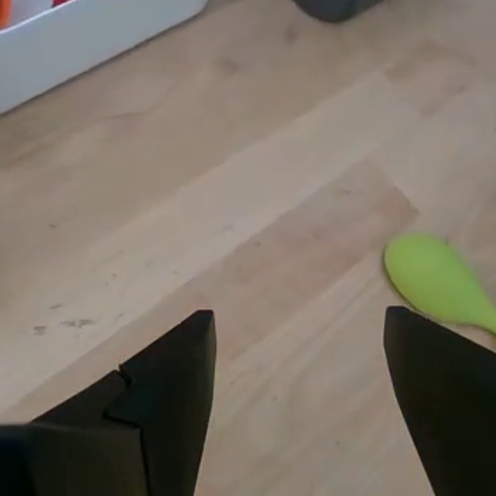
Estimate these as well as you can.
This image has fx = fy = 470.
Prompt: Looking down the gripper's axis, how far ahead of the tips is the green spoon at [450, 287]?
Response: 14.1 cm

Prompt: Is the green spoon at [450, 287] left or right of the gripper, and by how much?
Response: 10.1 cm right

